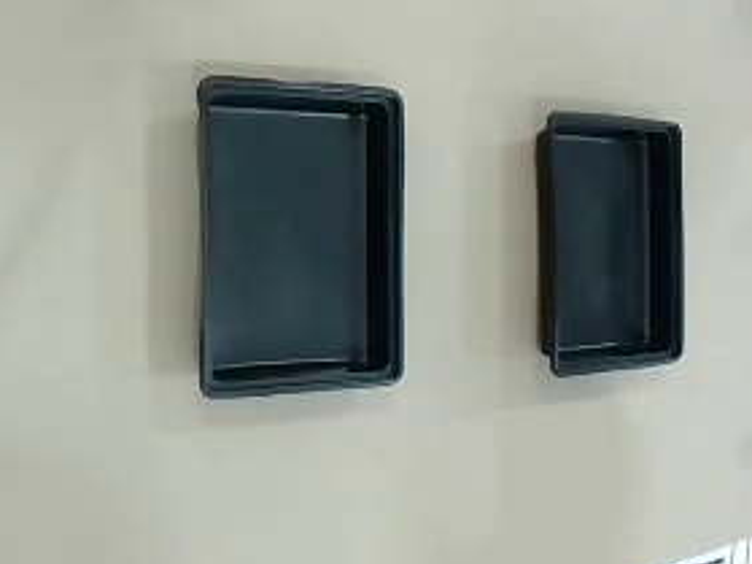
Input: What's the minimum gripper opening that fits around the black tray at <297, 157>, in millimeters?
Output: It measures about 127 mm.
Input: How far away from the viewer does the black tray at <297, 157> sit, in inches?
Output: About 23.9 in.
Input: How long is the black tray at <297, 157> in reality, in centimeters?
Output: close to 18.9 cm
